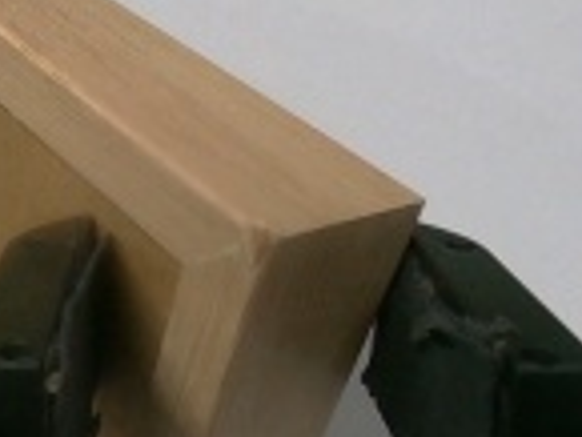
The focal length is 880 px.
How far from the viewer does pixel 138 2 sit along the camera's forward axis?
1.051 ft

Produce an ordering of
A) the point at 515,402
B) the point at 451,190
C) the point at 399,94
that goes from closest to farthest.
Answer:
the point at 515,402 < the point at 451,190 < the point at 399,94

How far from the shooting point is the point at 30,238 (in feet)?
0.295

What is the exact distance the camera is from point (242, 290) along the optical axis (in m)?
0.078

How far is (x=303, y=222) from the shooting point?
0.080 meters

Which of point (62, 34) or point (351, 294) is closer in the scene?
point (351, 294)

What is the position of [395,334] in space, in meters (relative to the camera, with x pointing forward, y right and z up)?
(0.095, 0.011, -0.012)

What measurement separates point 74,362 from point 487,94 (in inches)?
8.43

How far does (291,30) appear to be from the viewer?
0.990ft

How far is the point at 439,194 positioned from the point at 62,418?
18.2cm

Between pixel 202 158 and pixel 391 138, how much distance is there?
0.591ft

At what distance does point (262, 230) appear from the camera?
7.7 cm

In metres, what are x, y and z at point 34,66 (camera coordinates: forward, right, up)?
(0.098, -0.030, 0.018)

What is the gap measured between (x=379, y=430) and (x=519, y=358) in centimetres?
12.5

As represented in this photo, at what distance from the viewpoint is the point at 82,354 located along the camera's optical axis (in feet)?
0.272

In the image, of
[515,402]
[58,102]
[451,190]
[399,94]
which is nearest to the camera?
[515,402]

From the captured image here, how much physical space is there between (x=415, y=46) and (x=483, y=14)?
2.8cm

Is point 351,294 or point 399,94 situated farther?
point 399,94

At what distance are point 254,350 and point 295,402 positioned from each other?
13 mm

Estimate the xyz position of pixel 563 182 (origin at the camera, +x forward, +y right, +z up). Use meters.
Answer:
(0.245, 0.071, 0.009)

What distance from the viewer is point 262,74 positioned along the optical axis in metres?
0.286

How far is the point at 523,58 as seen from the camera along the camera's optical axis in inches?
11.14

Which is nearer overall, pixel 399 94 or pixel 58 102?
pixel 58 102
